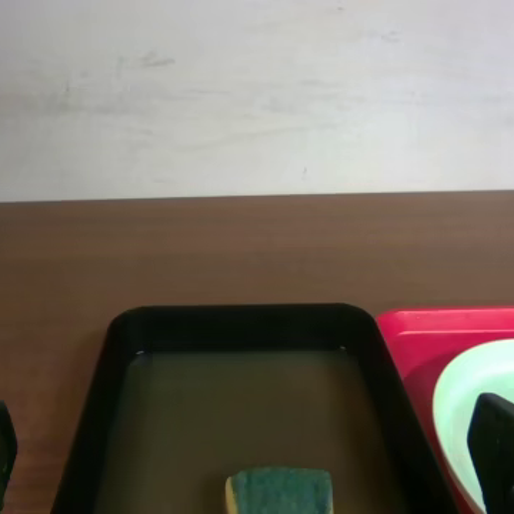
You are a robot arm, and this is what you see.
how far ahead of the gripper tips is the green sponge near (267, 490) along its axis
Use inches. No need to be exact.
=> Around 3 inches to go.
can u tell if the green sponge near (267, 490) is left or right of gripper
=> Pretty sure it's right.
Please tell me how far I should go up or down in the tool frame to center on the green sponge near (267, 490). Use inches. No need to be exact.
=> Move 5 inches down.
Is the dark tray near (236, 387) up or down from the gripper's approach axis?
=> It's down.
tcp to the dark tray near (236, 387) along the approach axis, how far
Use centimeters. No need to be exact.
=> It's 18 centimeters.
